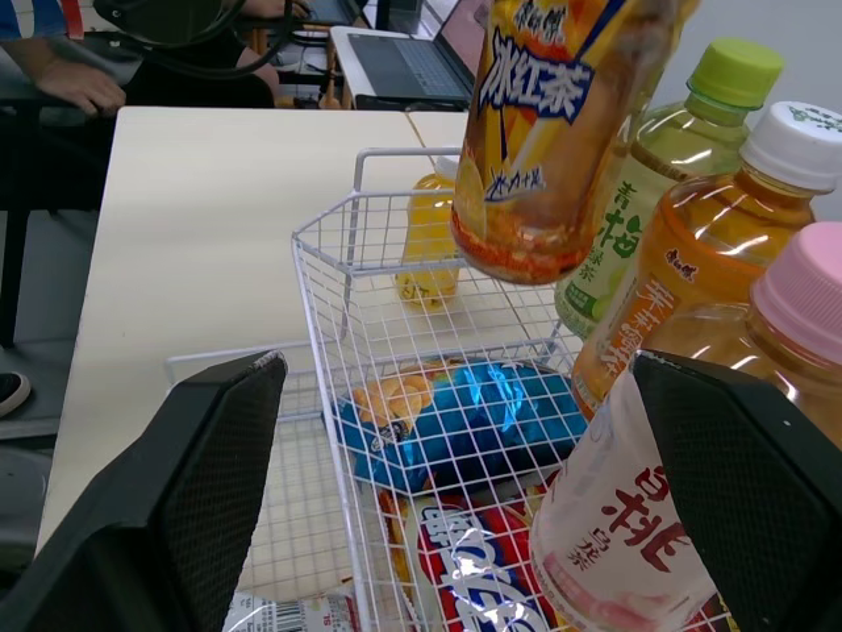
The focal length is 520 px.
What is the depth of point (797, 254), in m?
0.110
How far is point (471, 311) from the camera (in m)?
0.519
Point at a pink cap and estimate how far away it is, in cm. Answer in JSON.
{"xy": [796, 295], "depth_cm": 11.0}
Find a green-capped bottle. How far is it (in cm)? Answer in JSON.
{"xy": [688, 138], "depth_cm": 23.1}
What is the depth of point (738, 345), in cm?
12.4
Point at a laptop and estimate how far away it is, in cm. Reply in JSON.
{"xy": [411, 71], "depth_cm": 126.1}
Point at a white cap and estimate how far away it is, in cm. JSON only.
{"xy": [793, 145], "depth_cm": 16.9}
